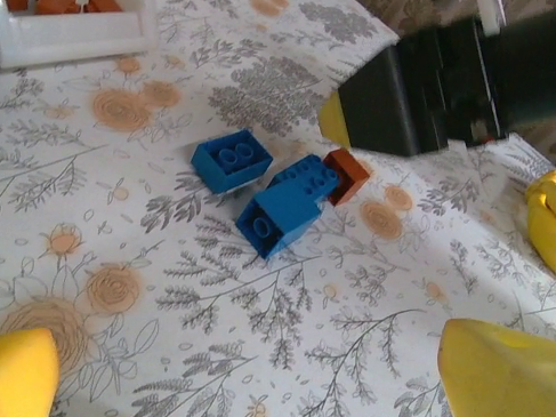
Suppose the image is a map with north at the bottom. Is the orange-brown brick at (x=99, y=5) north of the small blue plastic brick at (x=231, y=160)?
No
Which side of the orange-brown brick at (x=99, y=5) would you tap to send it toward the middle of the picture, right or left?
Left
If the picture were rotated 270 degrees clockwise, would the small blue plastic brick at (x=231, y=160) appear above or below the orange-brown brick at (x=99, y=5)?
Above
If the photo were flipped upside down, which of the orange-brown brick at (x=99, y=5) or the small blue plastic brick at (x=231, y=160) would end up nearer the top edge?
The small blue plastic brick
